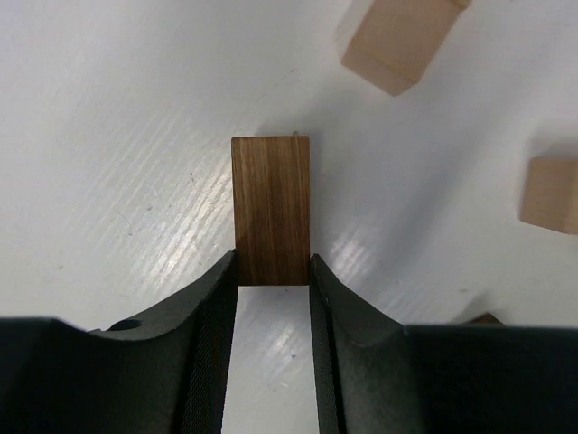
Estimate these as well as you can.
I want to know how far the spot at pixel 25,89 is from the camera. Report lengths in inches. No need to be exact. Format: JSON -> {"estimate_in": 6}
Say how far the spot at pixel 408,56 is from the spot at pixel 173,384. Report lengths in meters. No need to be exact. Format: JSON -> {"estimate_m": 0.13}
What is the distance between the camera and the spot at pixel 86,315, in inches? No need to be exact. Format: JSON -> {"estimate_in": 7}
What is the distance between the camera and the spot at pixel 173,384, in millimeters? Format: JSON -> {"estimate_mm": 67}
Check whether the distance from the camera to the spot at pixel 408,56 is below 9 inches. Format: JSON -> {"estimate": true}
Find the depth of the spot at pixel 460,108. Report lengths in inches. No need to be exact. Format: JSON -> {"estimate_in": 6}
